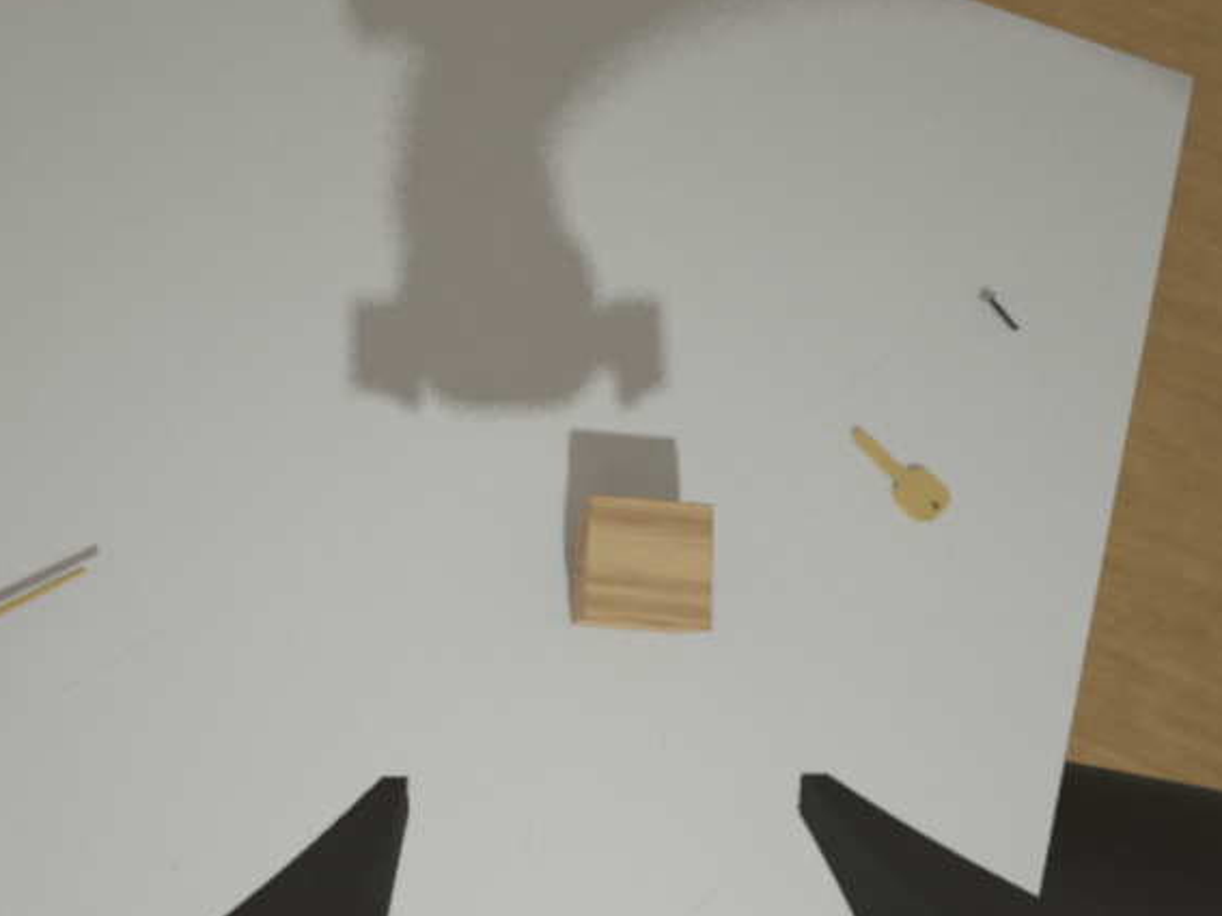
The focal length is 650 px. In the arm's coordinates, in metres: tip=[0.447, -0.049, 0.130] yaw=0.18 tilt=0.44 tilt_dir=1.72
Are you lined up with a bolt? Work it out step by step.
Bolt: pixel (992, 300)
Where the gripper would land: (550, 716)
Gap right in the picture ≈ 0.202 m
Gap up in the picture ≈ 0.177 m
Picture right, in the arm's axes = (cos(yaw), sin(yaw)) = (cos(0.18), sin(0.18)) = (0.984, 0.179)
Picture up, in the arm's axes = (-sin(yaw), cos(yaw)) = (-0.179, 0.984)
Move = gap right * picture right + gap up * picture up = 0.202 * (0.984, 0.179) + 0.177 * (-0.179, 0.984) = (0.167, 0.210) m
Goal = tip + move = (0.447, -0.049) + (0.167, 0.210) = (0.614, 0.161) m
Length of the move = sqrt(0.167^2 + 0.210^2) = 0.268 m
Lined up (within 0.02 m)? 0.268 >= 0.02, so no
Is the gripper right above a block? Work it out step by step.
Block: pixel (643, 565)
Where the gripper would land: (550, 716)
Gap right in the picture ≈ 0.029 m
Gap up in the picture ≈ 0.051 m
Picture right, in the arm's axes = (cos(yaw), sin(yaw)) = (cos(0.18), sin(0.18)) = (0.984, 0.179)
Picture up, in the arm's axes = (-sin(yaw), cos(yaw)) = (-0.179, 0.984)
Move = gap right * picture right + gap up * picture up = 0.029 * (0.984, 0.179) + 0.051 * (-0.179, 0.984) = (0.019, 0.055) m
Goal = tip + move = (0.447, -0.049) + (0.019, 0.055) = (0.466, 0.006) m
Length of the move = sqrt(0.019^2 + 0.055^2) = 0.058 m
Lined up (within 0.02 m)? 0.058 >= 0.02, so no
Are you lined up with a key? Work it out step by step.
Key: pixel (908, 486)
Where the gripper would land: (550, 716)
Gap right in the picture ≈ 0.148 m
Gap up in the picture ≈ 0.090 m
Picture right, in the arm's axes = (cos(yaw), sin(yaw)) = (cos(0.18), sin(0.18)) = (0.984, 0.179)
Picture up, in the arm's axes = (-sin(yaw), cos(yaw)) = (-0.179, 0.984)
Move = gap right * picture right + gap up * picture up = 0.148 * (0.984, 0.179) + 0.090 * (-0.179, 0.984) = (0.130, 0.115) m
Goal = tip + move = (0.447, -0.049) + (0.130, 0.115) = (0.577, 0.066) m
Length of the move = sqrt(0.130^2 + 0.115^2) = 0.174 m
Lined up (within 0.02 m)? 0.174 >= 0.02, so no
